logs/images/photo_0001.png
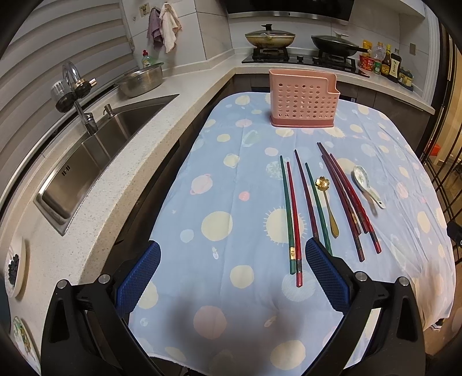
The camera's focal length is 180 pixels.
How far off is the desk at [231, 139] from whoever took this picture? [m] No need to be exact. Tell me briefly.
0.42 m.
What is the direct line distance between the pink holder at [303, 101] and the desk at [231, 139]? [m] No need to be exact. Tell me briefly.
0.21 m
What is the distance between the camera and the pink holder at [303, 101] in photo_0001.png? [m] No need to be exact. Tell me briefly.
Looks like 0.38 m.
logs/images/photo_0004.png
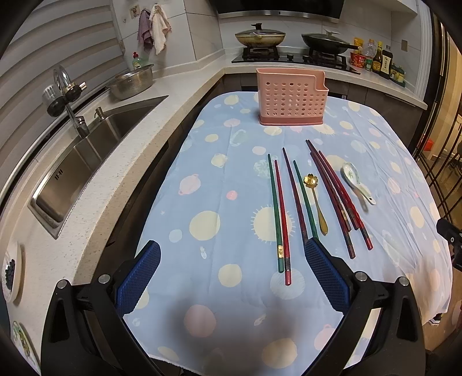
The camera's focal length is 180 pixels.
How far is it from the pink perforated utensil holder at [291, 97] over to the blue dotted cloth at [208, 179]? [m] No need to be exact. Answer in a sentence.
I get 0.28 m.
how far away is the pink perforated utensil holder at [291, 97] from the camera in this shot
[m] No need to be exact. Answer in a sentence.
It's 0.37 m away.
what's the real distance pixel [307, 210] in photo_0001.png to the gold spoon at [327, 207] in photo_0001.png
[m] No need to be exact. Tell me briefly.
roughly 0.04 m
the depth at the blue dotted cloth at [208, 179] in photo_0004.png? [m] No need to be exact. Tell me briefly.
Around 0.34 m.
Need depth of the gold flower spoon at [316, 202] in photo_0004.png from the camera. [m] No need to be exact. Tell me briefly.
Maybe 0.28 m.
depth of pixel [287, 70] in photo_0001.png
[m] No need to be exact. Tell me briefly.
Looks like 0.36 m.
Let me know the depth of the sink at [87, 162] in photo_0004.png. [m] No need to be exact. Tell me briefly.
About 0.58 m from the camera.
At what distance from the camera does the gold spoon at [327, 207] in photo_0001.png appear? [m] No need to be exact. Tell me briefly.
0.27 m from the camera.
